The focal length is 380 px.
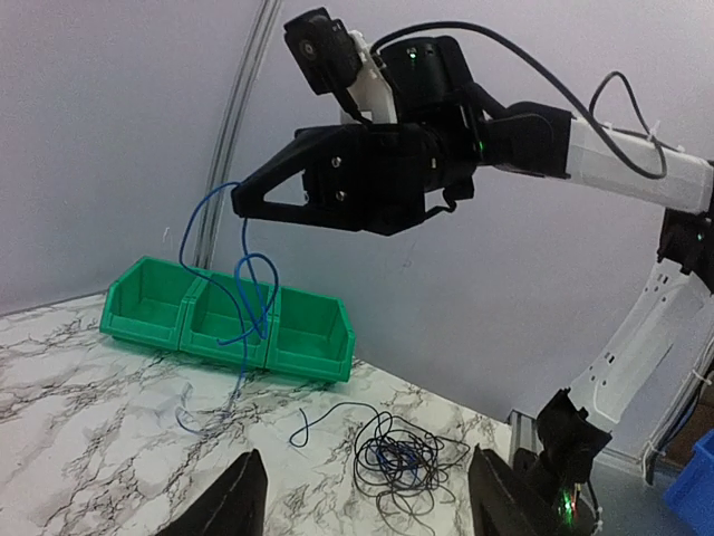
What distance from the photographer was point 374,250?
0.667 m

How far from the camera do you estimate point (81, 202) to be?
0.493 meters

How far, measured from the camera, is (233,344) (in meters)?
0.484

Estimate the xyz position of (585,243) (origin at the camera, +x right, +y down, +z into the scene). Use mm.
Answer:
(350, -50, 526)

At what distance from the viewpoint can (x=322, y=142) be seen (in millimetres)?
211

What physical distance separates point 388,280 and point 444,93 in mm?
426

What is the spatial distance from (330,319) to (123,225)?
426 millimetres

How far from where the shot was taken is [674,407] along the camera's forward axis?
0.477 metres

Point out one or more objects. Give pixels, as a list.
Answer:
- blue cable (248, 293)

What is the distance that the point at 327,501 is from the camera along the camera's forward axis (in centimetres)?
33.4

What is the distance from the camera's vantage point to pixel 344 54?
200mm

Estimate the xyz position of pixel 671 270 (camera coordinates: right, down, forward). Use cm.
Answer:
(32.3, -0.5, 30.6)

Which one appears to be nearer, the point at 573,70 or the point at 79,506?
the point at 79,506

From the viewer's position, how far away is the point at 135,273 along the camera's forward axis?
52.5 centimetres

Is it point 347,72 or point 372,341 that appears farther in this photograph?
point 372,341

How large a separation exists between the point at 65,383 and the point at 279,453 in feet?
0.905

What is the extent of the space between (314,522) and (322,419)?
0.535ft

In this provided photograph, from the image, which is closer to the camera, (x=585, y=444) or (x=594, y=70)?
(x=585, y=444)
